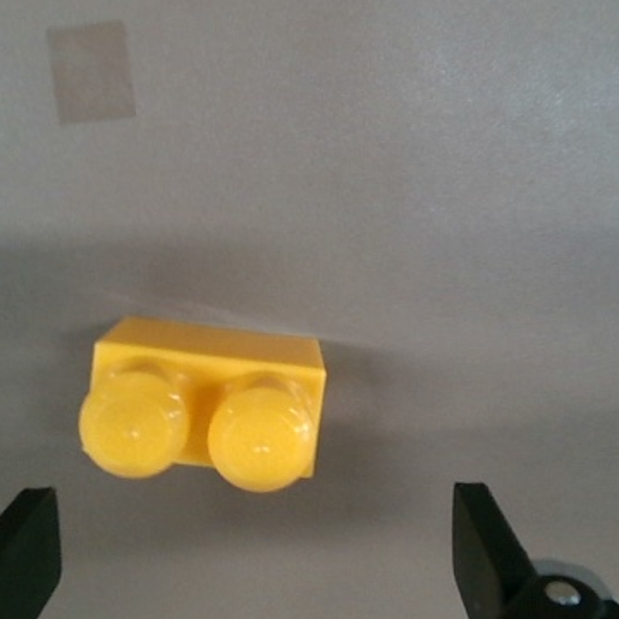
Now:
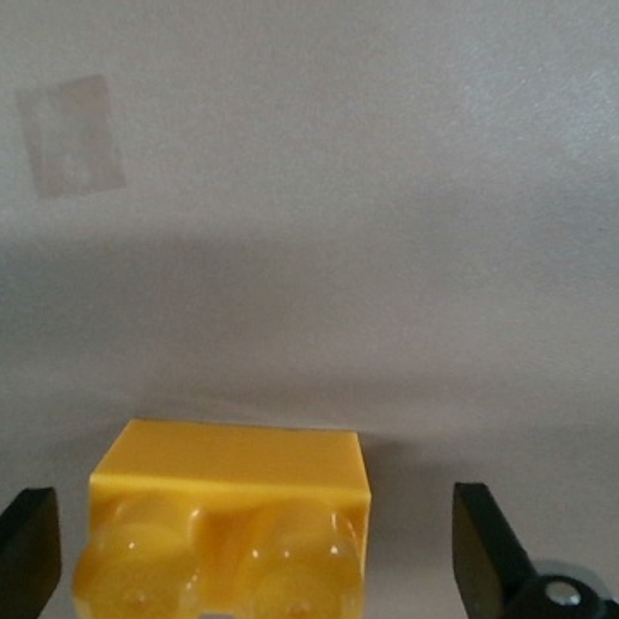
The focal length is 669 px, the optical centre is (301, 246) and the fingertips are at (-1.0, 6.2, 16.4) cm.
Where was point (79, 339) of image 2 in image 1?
[88, 245]
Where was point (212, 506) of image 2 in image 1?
[194, 373]
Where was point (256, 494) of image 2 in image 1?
[230, 366]
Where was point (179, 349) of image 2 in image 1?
[172, 259]
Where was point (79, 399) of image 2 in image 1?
[84, 296]
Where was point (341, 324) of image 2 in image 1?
[311, 247]
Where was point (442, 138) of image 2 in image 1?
[404, 94]
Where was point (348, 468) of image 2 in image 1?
[308, 356]
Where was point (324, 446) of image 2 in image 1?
[289, 343]
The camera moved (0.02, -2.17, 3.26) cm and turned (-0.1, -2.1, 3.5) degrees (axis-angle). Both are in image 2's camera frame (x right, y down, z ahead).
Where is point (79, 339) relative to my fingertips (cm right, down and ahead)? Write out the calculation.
In image 1: (88, 245)
Lens distortion: small
Without the rotation = (88, 245) rotated by (0.1, 2.1, -3.5) degrees = (115, 256)
Parallax in y = 256 − 339 = -83 px
Pixels from centre = 256 − 246 = 10 px
Depth = (focal length × move down − pixels from centre × move ahead) ÷ parallax = (669 × (-2.17) − 10 × 3.26) ÷ (-83) = (-1451.73 − 32.6) ÷ (-83) = -1484.33 ÷ (-83) = 17.9 cm
Right of the camera = (x − centre x) × depth ÷ focal length = (79 − 301) × 17.9 ÷ 669 = -5.9 cm
Down from the camera = (y − centre y) × depth ÷ focal length = (339 − 246) × 17.9 ÷ 669 = 2.5 cm
Offset = (right, down, depth) − fingertips = (-5.9, 2.5, 17.9) − (-1.0, 6.2, 16.4) = (-4.9, -3.7, 1.5) cm
Would the fingertips close on that exact spot? no
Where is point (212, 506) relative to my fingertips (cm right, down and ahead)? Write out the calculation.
In image 1: (194, 373)
Lens distortion: small
Without the rotation = (194, 373) rotated by (0.1, 2.1, -3.5) degrees = (227, 377)
Parallax in y = 377 − 506 = -129 px
Pixels from centre = 377 − 246 = 131 px
Depth = (focal length × move down − pixels from centre × move ahead) ÷ parallax = (669 × (-2.17) − 131 × 3.26) ÷ (-129) = (-1451.73 − 427.06) ÷ (-129) = -1878.79 ÷ (-129) = 14.6 cm
Right of the camera = (x − centre x) × depth ÷ focal length = (212 − 301) × 14.6 ÷ 669 = -1.9 cm
Down from the camera = (y − centre y) × depth ÷ focal length = (506 − 246) × 14.6 ÷ 669 = 5.7 cm
Offset = (right, down, depth) − fingertips = (-1.9, 5.7, 14.6) − (-1.0, 6.2, 16.4) = (-0.9, -0.5, -1.8) cm
Would the fingertips close on that exact spot? yes
